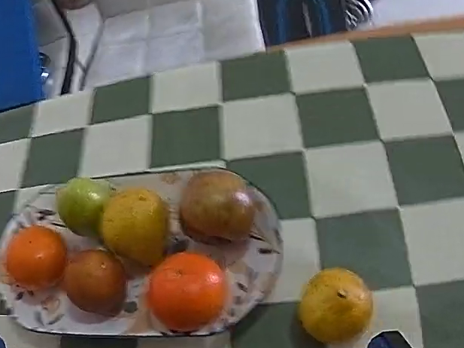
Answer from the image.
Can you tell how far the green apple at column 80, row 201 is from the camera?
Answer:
It's about 0.404 metres away.
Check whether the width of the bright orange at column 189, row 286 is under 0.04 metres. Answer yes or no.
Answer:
No.
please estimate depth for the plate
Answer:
About 0.387 metres.
